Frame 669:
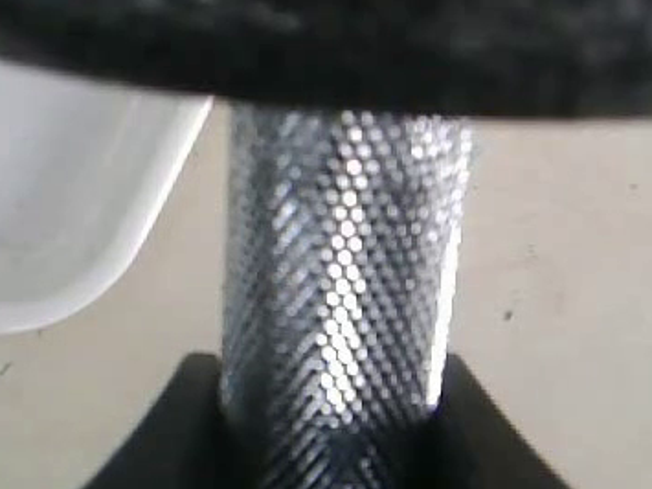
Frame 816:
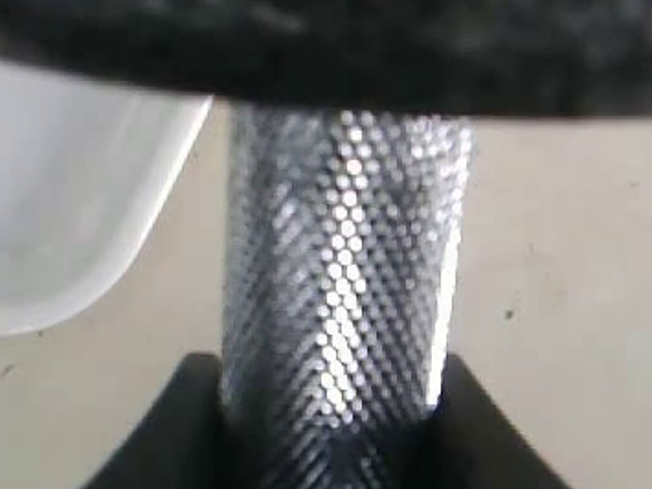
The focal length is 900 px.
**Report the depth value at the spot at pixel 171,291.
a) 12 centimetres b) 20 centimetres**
b

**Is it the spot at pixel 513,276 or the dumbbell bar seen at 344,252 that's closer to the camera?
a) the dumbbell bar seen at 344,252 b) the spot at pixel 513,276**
a

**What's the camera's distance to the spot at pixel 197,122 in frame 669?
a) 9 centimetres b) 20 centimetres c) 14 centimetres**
b

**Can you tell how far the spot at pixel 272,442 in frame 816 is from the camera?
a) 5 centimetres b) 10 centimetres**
b

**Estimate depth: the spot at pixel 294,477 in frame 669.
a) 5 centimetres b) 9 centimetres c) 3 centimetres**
b

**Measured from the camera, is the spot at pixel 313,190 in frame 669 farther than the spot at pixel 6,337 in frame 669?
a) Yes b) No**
b

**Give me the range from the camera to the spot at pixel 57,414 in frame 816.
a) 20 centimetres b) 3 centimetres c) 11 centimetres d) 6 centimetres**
a

